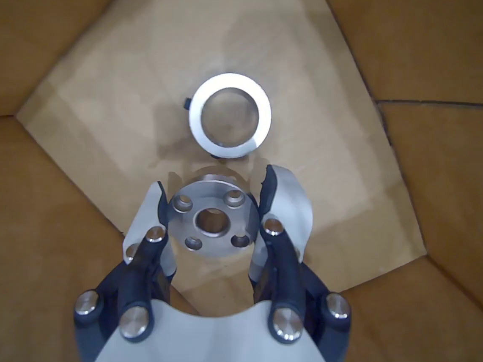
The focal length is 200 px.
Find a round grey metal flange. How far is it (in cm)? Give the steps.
Pixel: (213, 217)
Endpoints: (213, 174), (213, 256)
Size in pixels = 256 - 174 = 82 px
Real size ≈ 4.9 cm
Distance from the camera = focal length * real size / size in pixels = 200 * 4.9 / 82 = 12.0 cm
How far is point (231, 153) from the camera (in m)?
0.126
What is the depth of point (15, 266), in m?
0.104
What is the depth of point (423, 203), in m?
0.131
